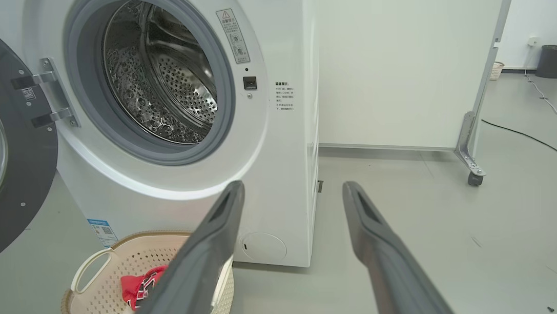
Distance of point [461, 212] from the lens? [centimeters]
=> 78 cm, roughly.
I'm wondering how far point [461, 212] is from point [22, 81]. [centimeters]
=> Estimated: 114 cm.
Tell me how far into the scene point [366, 156] sits, measured from the camera. [centimeters]
=> I'd say 117 cm.
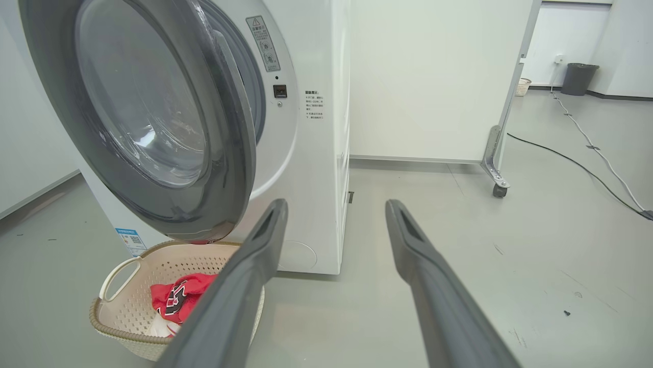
Distance of point [101, 61] from the lens? [centimeters]
=> 43 cm, roughly.
I'm wondering how far point [480, 191] is from point [101, 61]. [centimeters]
=> Estimated: 119 cm.
Tell me how far into the scene point [200, 39] sits, measured from the camera. [centimeters]
=> I'd say 23 cm.
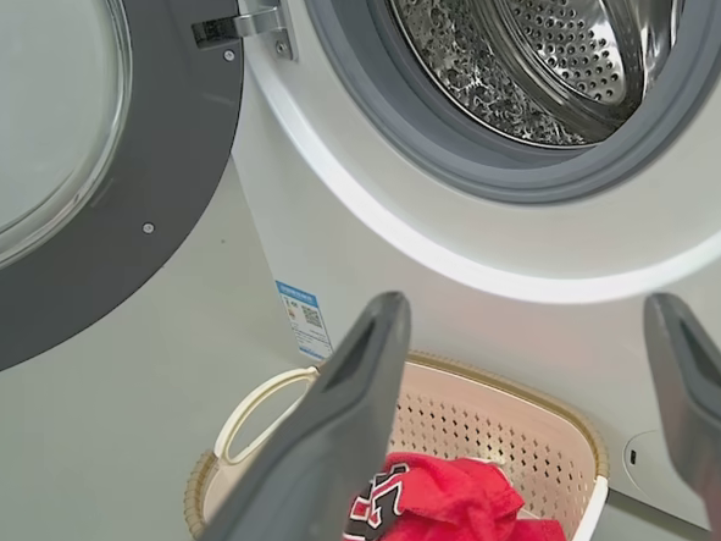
Distance of point [448, 291] from the lens? [centimeters]
=> 50 cm, roughly.
I'm wondering how far point [649, 149] is from point [636, 32]. [centimeters]
=> Estimated: 40 cm.
Tell me how far into the scene point [636, 32] sits, measured from the camera. [centimeters]
=> I'd say 66 cm.
